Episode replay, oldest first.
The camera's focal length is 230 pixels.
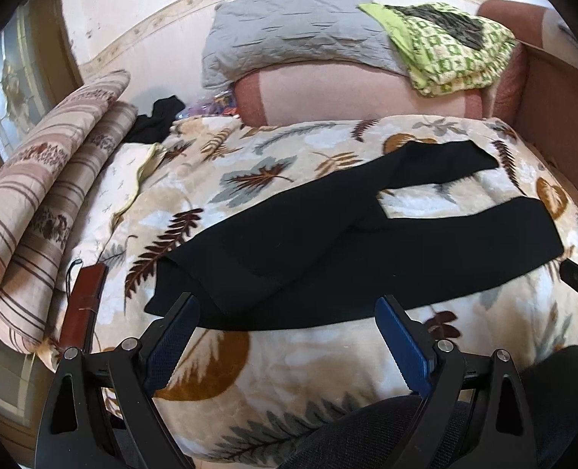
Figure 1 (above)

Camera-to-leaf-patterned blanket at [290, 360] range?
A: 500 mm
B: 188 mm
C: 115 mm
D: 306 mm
B
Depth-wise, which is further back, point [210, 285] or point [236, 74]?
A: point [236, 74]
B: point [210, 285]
A
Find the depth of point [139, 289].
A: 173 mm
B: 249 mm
B
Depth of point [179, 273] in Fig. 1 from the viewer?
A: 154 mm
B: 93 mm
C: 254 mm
C
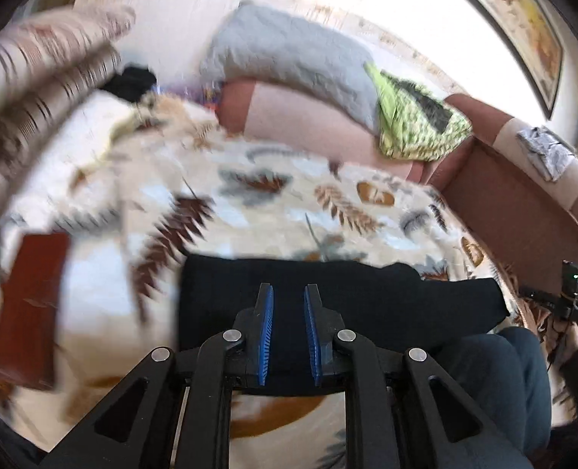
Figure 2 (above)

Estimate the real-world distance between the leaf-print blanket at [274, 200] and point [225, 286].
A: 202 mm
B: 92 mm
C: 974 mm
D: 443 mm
A
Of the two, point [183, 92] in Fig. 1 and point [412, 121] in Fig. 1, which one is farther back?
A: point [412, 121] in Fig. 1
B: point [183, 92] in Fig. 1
B
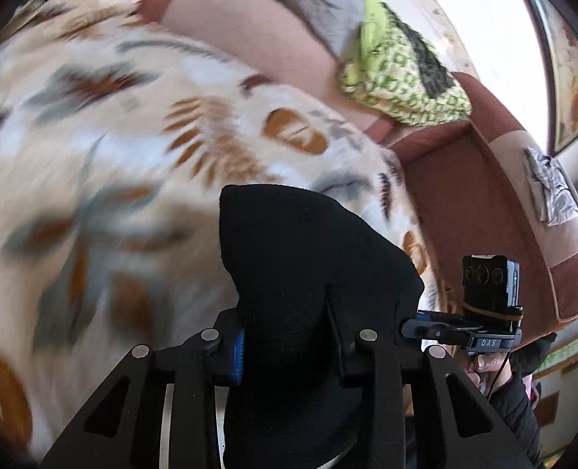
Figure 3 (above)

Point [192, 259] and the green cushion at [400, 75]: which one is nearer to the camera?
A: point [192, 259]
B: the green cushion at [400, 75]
A
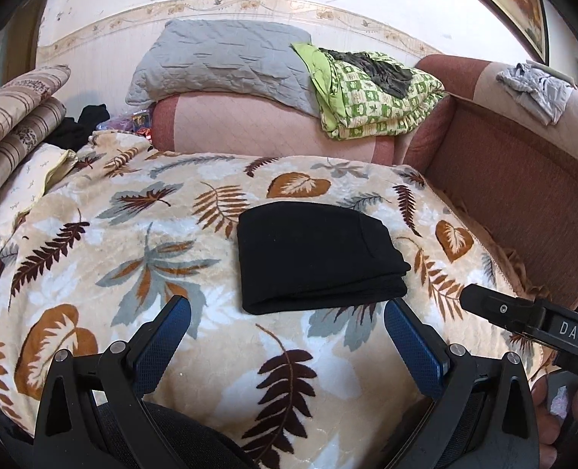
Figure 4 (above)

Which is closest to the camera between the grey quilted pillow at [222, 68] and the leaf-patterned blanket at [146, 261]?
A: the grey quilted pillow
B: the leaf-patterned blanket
B
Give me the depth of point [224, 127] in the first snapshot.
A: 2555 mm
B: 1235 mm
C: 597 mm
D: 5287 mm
C
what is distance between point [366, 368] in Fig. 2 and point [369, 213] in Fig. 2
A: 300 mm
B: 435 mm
B
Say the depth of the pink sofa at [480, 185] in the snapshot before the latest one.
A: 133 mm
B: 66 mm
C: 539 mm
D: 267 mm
C
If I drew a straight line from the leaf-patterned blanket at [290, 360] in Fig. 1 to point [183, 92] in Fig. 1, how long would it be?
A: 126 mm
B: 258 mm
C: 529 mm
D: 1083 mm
D
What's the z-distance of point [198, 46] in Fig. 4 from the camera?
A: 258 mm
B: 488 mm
B
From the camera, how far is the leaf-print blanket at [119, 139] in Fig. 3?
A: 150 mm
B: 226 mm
A
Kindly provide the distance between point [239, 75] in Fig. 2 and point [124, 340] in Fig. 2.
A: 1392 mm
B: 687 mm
B
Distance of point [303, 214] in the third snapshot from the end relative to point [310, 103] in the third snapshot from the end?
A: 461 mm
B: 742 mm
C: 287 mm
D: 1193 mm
A
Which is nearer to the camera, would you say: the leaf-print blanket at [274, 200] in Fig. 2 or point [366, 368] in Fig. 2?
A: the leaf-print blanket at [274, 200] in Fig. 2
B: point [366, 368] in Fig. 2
B
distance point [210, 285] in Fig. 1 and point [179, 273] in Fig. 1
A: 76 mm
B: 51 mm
B
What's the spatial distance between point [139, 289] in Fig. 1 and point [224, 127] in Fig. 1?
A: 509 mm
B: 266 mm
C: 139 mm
A
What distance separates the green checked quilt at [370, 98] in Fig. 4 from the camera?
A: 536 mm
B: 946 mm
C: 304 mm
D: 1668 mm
A
